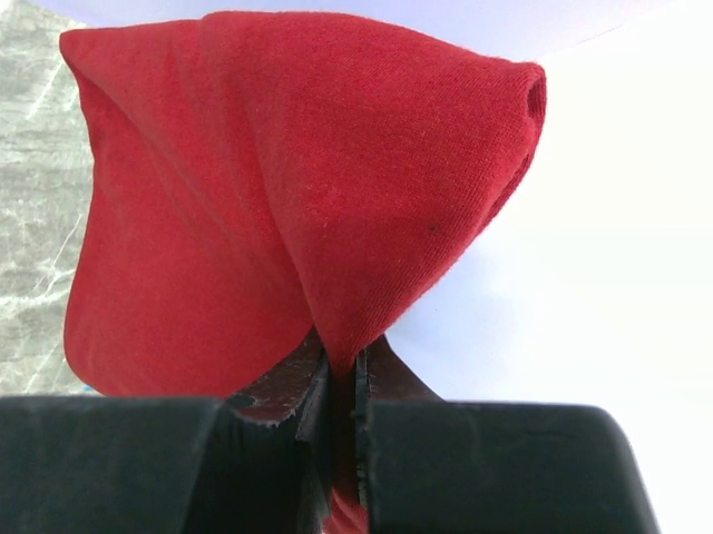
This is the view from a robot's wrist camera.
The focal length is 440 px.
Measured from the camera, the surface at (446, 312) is 43 cm away.
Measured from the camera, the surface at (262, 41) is 13 cm away.
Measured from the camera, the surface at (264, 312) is 16 cm away.
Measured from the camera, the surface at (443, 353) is 43 cm away.
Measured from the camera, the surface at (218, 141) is 15 cm away.
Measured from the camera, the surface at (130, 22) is 35 cm away.
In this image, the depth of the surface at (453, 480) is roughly 3 cm.
